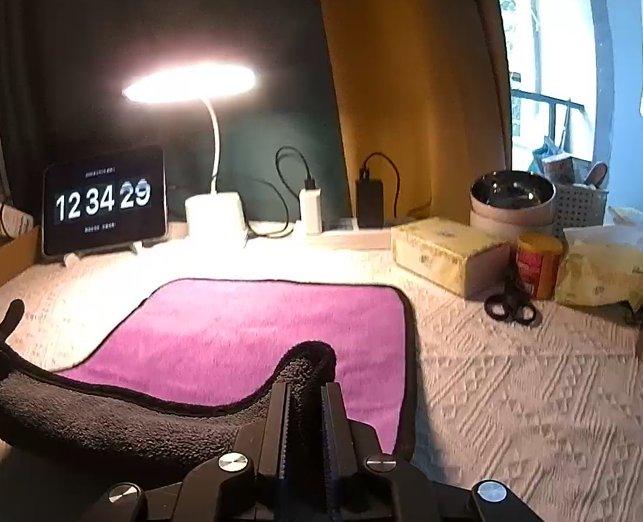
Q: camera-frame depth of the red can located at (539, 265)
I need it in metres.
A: 0.344 metres.
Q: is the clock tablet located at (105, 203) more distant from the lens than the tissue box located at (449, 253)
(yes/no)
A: Yes.
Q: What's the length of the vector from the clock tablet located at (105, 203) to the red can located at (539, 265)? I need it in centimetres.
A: 65.5 centimetres.
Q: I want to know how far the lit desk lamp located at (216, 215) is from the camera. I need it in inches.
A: 21.3 inches.
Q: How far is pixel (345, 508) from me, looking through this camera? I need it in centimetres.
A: 6.2 centimetres.
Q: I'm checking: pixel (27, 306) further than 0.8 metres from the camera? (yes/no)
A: No.
